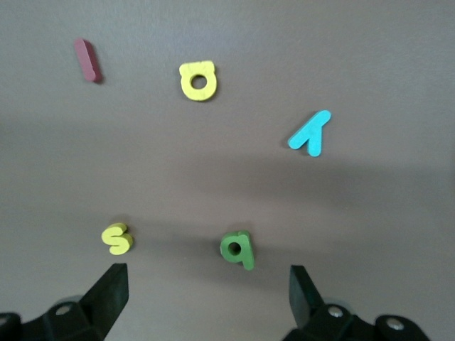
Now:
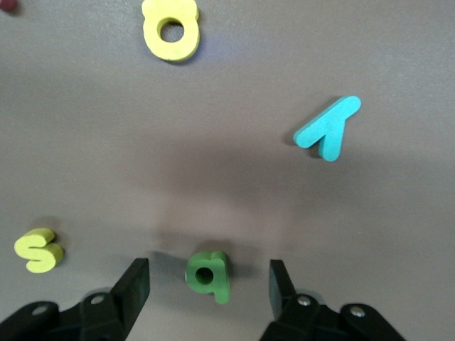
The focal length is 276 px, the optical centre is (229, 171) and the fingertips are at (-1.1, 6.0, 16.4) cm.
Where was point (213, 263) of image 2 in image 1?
[240, 238]
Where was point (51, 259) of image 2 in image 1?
[126, 244]
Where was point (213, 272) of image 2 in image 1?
[240, 245]
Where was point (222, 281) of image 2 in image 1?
[247, 252]
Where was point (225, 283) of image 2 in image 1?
[250, 254]
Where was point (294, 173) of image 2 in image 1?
[291, 168]
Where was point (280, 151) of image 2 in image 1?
[279, 153]
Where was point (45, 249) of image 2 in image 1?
[122, 236]
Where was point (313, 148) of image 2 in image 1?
[302, 148]
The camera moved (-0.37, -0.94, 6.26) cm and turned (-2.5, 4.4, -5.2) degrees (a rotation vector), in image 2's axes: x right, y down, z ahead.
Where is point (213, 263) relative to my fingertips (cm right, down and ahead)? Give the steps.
In image 1: (240, 238)
Lens distortion: small
With the camera's turn undone = (240, 238) rotated by (2.5, -4.4, 5.2) degrees = (213, 225)
Disparity in y = 225 - 263 = -38 px
Pixels from centre = 225 - 171 = 54 px
Depth = (focal length * move down - pixels from centre * move ahead) / disparity = (276 * (-0.94) - 54 * 6.26) / (-38) = (-259.44 - 338.04) / (-38) = -597.48 / (-38) = 15.7 cm
Right of the camera = (x - centre x) * depth / focal length = (213 - 229) * 15.7 / 276 = -0.9 cm
Down from the camera = (y - centre y) * depth / focal length = (263 - 171) * 15.7 / 276 = 5.2 cm
Offset = (right, down, depth) - fingertips = (-0.9, 5.2, 15.7) - (-1.1, 6.0, 16.4) = (0.2, -0.8, -0.7) cm
Between the fingers? yes
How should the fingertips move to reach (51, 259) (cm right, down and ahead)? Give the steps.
In image 1: (126, 244)
Lens distortion: small
With the camera's turn undone = (126, 244) rotated by (2.5, -4.4, 5.2) degrees = (96, 223)
Disparity in x = 96 - 51 = 45 px
Pixels from centre = 96 - 229 = -133 px
Depth = (focal length * move right - pixels from centre * move ahead) / disparity = (276 * (-0.37) - (-133) * 6.26) / 45 = (-102.12 - (-832.58)) / 45 = 730.46 / 45 = 16.2 cm
Right of the camera ≈ -10.6 cm
Down from the camera ≈ 5.2 cm
Offset = (right, down, depth) - fingertips = (-10.6, 5.2, 16.2) - (-1.1, 6.0, 16.4) = (-9.5, -0.8, -0.2) cm
Between the fingers? no
